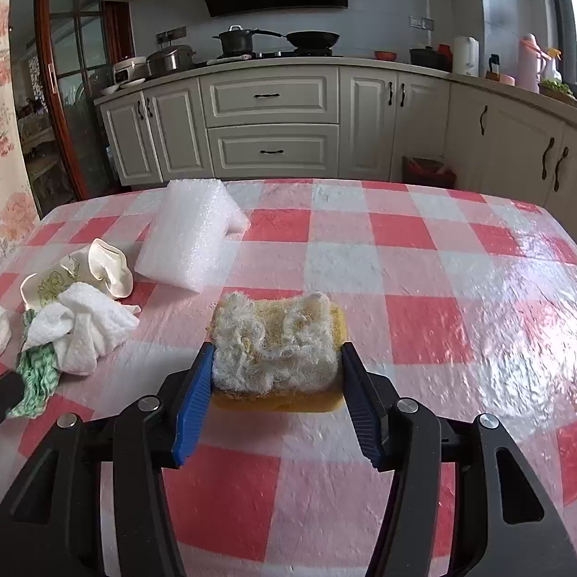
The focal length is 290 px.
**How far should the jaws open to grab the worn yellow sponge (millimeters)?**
50 mm

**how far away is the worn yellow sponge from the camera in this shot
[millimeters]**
115 mm

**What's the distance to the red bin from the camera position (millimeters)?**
1169 mm

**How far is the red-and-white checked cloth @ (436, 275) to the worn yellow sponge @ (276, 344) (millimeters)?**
154 mm

